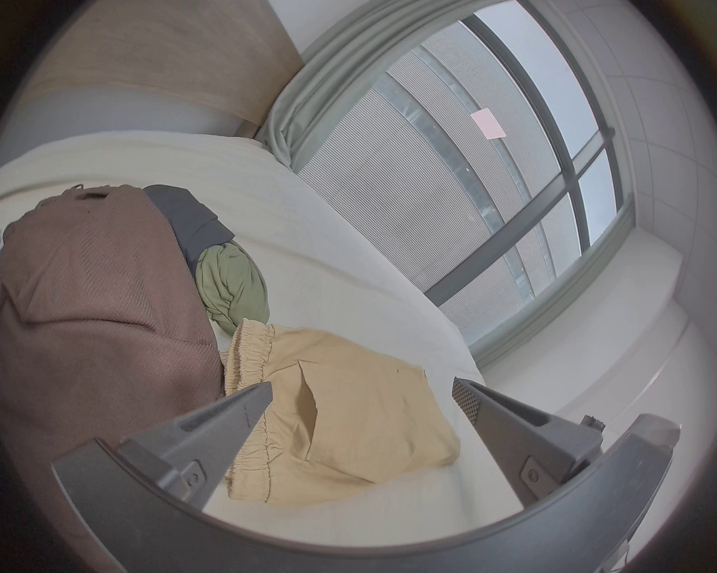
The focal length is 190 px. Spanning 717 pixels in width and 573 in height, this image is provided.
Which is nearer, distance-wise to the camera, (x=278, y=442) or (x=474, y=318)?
(x=278, y=442)

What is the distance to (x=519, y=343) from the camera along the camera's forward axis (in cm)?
151.4

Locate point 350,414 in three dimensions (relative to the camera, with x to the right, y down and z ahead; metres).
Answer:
(-0.010, 0.151, 0.205)

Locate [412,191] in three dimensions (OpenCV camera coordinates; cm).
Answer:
(33.7, -59.0, 110.4)

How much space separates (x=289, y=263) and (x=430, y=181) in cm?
108.7

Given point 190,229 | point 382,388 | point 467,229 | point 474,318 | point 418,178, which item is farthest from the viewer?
point 474,318

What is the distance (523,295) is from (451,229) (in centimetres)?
98.3

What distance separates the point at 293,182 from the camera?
0.78 meters

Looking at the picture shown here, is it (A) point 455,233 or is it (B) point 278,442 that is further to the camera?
(A) point 455,233

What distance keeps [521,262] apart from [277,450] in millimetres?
1825

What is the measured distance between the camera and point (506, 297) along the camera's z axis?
4.681ft

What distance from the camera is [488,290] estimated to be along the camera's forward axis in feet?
4.55

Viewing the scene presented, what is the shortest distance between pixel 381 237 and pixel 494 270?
3.030 ft

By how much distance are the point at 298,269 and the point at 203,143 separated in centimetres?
50.3

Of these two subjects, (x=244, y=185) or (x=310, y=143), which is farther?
(x=310, y=143)

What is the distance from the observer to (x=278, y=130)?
0.72 meters

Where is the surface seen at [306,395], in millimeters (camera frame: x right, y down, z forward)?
(-54, 113, 181)

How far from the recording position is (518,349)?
154.7 centimetres

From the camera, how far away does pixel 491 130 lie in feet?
2.83

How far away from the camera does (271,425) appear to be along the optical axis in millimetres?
141

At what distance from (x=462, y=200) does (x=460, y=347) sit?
0.96 m

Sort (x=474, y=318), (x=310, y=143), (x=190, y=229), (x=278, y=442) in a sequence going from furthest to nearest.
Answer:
(x=474, y=318)
(x=310, y=143)
(x=190, y=229)
(x=278, y=442)

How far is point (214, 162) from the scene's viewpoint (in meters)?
0.38
